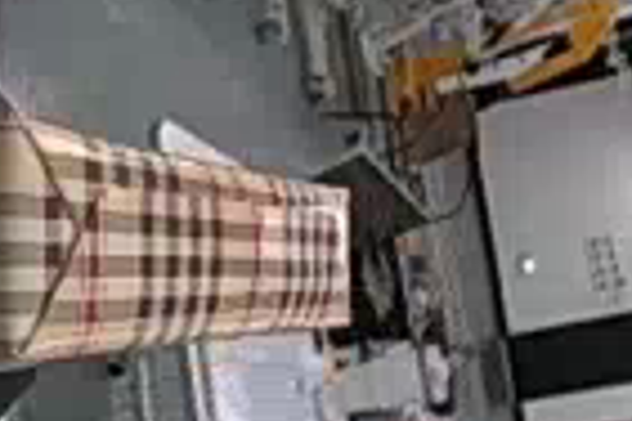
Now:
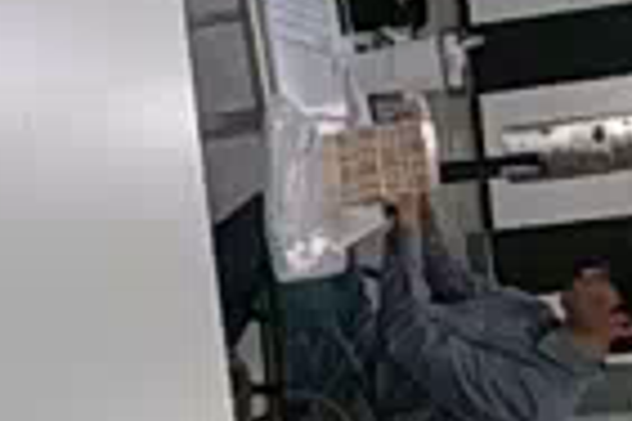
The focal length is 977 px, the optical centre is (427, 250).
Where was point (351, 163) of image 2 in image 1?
out of view
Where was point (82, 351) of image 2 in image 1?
out of view
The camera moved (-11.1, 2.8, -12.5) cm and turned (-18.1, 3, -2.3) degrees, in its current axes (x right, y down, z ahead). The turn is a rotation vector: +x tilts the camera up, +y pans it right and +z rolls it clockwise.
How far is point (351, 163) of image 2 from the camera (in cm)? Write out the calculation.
In image 1: out of view, so can't triangulate
Depth by eye ~ 138.1 cm
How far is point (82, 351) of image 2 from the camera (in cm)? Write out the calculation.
In image 1: out of view, so can't triangulate
Depth by eye ~ 51.7 cm
